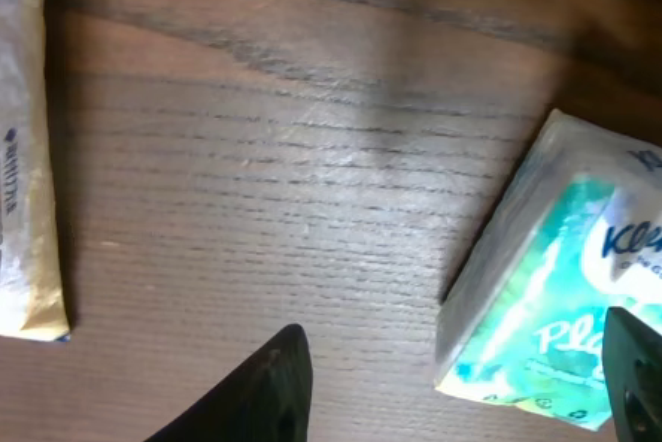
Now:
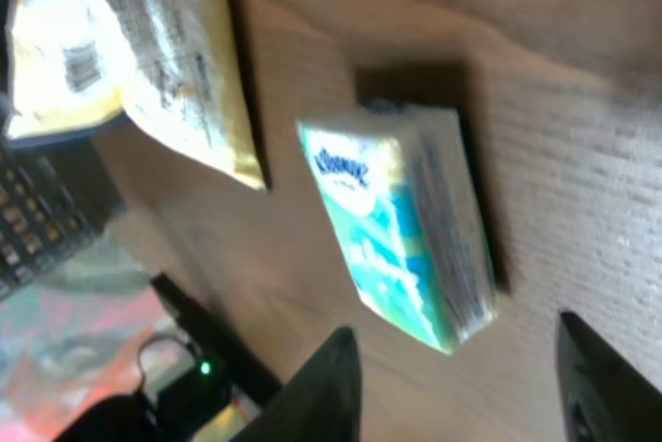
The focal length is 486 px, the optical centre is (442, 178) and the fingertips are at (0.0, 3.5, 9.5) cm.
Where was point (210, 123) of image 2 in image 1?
[8, 252]
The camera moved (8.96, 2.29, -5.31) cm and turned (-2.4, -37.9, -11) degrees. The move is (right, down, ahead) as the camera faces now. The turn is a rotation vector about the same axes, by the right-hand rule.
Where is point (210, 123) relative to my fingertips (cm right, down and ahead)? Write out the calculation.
Same point in image 1: (8, 252)
Lens distortion: small
With the camera's turn undone = (8, 252) rotated by (2.4, 37.9, 11) degrees = (406, 179)
Parallax in x = 406 - 210 = 196 px
Pixels from centre = 406 - 442 = -36 px
Depth = (focal length * move right - pixels from centre * move ahead) / parallax = (486 * 8.96 - (-36) * (-5.31)) / 196 = (4354.56 - 191.16) / 196 = 4163.4 / 196 = 21.2 cm
Right of the camera = (x - centre x) * depth / focal length = (210 - 442) * 21.2 / 486 = -10.1 cm
Down from the camera = (y - centre y) * depth / focal length = (123 - 178) * 21.2 / 486 = -2.4 cm
From the fingertips = (right, down, depth) - fingertips = (-10.1, -2.4, 21.2) - (0.0, 3.5, 9.5) = (-10.1, -5.9, 11.7) cm
Would the fingertips close on that exact spot? no
